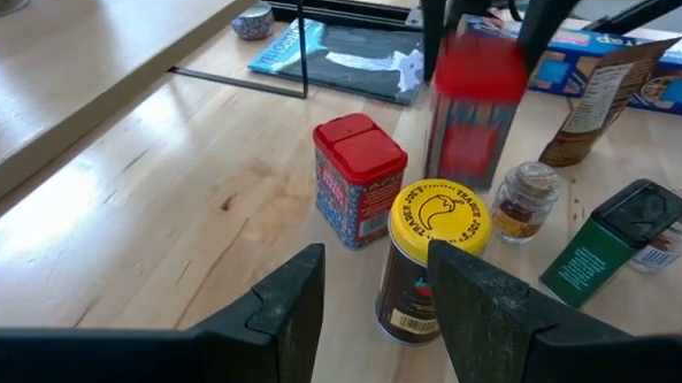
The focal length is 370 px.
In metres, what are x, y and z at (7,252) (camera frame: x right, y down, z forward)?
(-0.263, 0.048, 0.289)

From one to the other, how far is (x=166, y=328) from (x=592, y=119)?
382mm

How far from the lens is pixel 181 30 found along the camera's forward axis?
0.232m

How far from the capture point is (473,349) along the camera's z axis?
3.02 inches

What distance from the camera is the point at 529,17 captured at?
21.1 cm

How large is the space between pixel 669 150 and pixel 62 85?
525 millimetres

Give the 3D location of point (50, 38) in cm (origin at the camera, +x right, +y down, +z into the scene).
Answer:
(-17.9, -9.4, 22.5)

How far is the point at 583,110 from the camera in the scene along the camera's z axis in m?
0.315

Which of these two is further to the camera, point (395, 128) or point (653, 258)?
point (395, 128)

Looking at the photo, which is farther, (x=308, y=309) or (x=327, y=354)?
(x=327, y=354)

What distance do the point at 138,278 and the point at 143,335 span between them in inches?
11.01

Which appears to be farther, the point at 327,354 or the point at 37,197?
the point at 37,197

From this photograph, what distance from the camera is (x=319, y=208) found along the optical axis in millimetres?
325

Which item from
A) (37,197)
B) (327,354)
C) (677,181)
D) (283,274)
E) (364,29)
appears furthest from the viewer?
(364,29)

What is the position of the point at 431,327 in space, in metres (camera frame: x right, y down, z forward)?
(0.055, 0.083, 0.226)

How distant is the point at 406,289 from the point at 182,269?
17.7 cm

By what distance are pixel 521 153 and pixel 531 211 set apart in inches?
4.84

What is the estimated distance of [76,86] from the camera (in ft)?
0.614

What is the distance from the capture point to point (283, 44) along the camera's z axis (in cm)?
52.3

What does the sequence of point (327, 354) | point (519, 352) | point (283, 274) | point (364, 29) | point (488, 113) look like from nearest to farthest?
1. point (519, 352)
2. point (283, 274)
3. point (488, 113)
4. point (327, 354)
5. point (364, 29)

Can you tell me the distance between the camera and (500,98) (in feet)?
0.661

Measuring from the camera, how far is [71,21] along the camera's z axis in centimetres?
24.3

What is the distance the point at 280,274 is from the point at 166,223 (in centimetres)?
26.6
